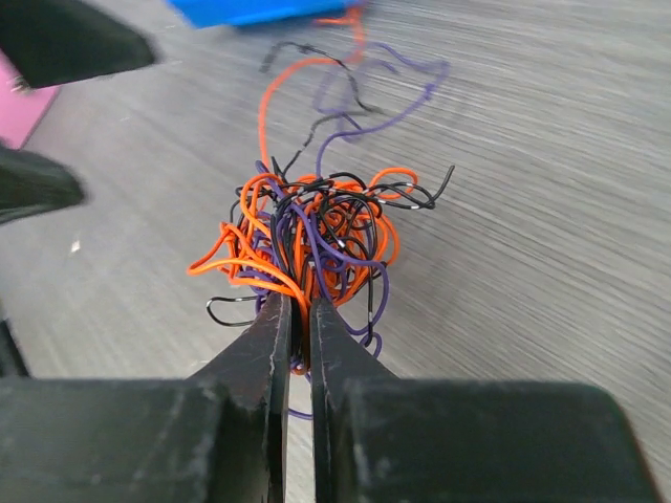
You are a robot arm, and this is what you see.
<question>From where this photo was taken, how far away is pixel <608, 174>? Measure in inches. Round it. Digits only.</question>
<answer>8</answer>
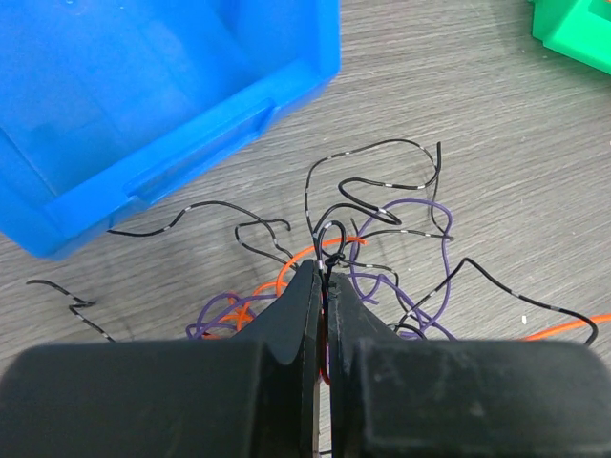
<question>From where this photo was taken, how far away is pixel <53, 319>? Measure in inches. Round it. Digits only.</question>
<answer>8</answer>
